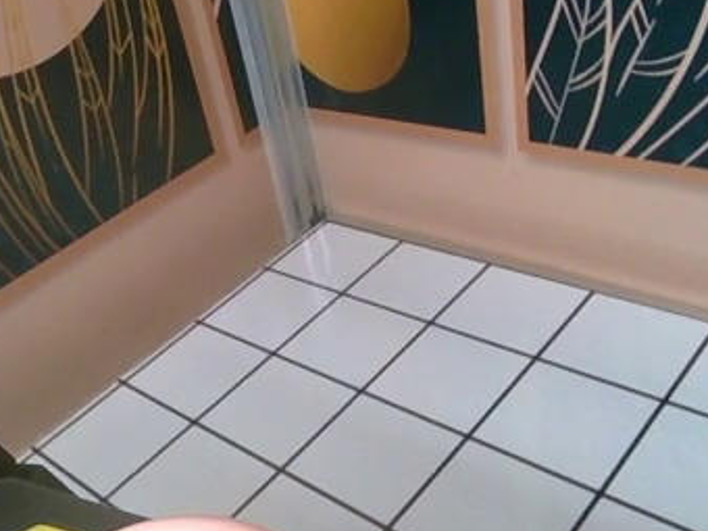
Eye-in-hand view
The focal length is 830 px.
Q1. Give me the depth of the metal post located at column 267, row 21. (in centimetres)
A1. I'd say 83.9 centimetres.

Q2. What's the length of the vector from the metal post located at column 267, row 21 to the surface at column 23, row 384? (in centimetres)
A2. ~43.2 centimetres

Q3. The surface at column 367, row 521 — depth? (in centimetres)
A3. 56.7 centimetres or so.

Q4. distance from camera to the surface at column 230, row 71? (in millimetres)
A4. It's 847 millimetres away.

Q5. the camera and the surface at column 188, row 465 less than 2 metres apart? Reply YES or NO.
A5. YES

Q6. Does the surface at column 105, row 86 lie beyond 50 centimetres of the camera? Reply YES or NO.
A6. YES

